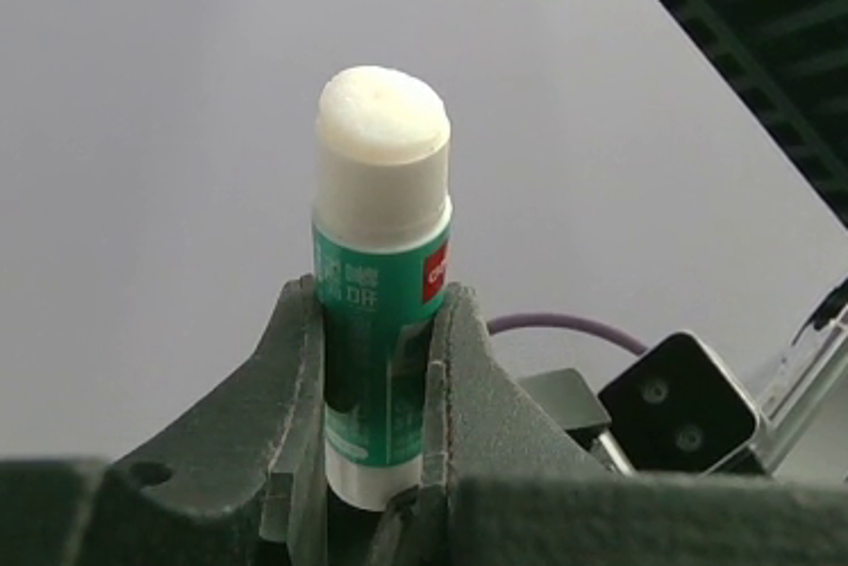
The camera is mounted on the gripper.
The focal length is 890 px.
Does a 0.04 m opening suffice to grasp the glue stick across its width? Return a boolean.

True

